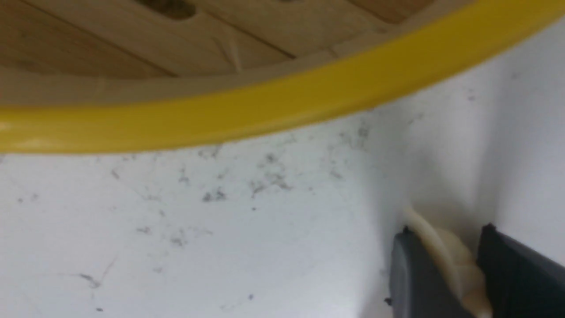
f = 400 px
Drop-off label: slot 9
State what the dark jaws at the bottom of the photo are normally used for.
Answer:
They are normally used for gripping and holding objects.
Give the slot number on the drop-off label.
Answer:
The drop-off label says slot 9.
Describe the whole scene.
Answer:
A cream, crinkled object that looks like a dumpling sits between dark gripper fingers at the lower right, over a white surface with dark scuff marks. Across the top is part of a round container with a yellow rim and a slatted, wood-coloured base.
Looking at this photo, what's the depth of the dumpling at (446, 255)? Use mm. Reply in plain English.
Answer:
105 mm, roughly.
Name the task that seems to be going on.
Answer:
Handling a dumpling-like item
